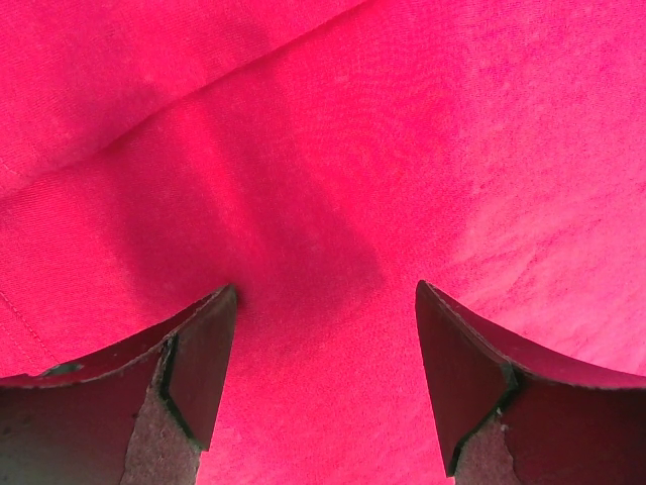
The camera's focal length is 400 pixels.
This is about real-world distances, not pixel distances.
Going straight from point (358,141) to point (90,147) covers 8.9 centimeters.
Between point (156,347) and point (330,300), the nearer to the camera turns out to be point (156,347).
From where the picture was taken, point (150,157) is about 13.1 centimeters away.
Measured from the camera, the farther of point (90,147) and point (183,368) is point (90,147).
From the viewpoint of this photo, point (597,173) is 16.4 centimeters away.
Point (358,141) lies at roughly 14.2 centimeters from the camera.
